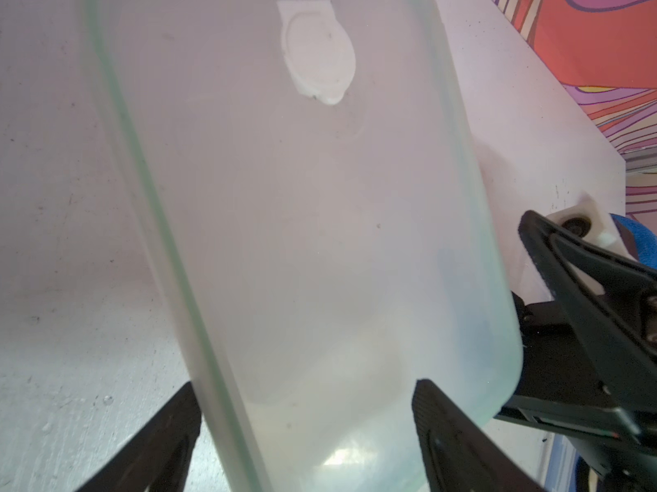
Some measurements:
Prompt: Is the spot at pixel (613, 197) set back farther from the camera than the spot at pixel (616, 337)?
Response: yes

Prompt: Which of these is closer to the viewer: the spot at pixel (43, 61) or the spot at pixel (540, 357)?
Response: the spot at pixel (43, 61)

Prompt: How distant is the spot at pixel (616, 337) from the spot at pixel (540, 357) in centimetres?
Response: 5.4 cm

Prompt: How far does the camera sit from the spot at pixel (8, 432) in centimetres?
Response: 10.2 cm

